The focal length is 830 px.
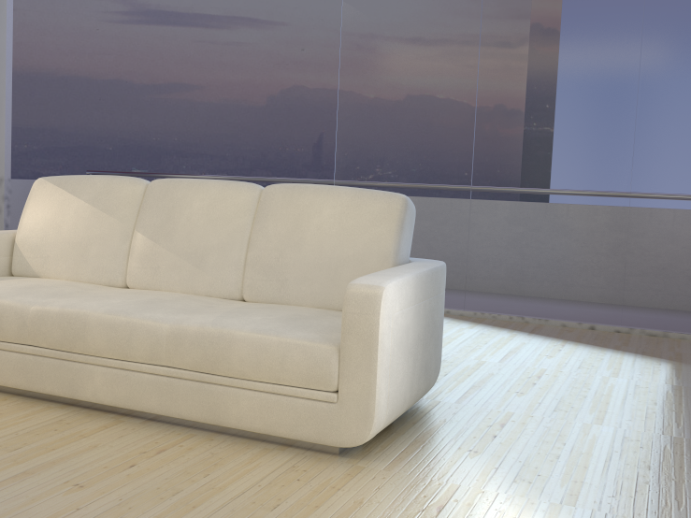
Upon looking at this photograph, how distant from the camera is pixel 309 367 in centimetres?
264

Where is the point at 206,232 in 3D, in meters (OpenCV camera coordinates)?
(-0.58, -0.11, 3.44)

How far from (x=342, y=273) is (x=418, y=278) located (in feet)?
1.26

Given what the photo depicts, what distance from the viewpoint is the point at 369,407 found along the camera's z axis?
2.59 m

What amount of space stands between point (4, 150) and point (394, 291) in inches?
216

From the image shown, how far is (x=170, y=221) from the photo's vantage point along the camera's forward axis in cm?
351

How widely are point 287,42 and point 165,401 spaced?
29.5 ft

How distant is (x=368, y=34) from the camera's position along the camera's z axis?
5.81 metres

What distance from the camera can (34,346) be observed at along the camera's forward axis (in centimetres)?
308

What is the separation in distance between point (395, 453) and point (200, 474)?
0.66 meters

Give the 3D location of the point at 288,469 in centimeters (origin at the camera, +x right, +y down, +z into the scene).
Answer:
(-17, 64, 251)

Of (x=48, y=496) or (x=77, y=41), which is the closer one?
(x=48, y=496)

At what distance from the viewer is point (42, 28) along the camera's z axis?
33.3 feet

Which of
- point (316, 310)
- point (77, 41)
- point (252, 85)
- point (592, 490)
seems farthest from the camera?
point (252, 85)

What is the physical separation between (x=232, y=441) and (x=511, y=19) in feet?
12.4

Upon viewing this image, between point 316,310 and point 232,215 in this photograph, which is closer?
point 316,310

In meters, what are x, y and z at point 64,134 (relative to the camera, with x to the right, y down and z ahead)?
(-3.58, -1.59, 10.36)

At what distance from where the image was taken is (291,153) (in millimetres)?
11345

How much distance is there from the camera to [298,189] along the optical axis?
133 inches

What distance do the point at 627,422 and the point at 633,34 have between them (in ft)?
9.44

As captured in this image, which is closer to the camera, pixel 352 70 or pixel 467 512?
pixel 467 512

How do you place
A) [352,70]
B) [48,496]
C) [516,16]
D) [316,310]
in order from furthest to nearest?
1. [352,70]
2. [516,16]
3. [316,310]
4. [48,496]

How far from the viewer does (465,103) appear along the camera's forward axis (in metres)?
5.60
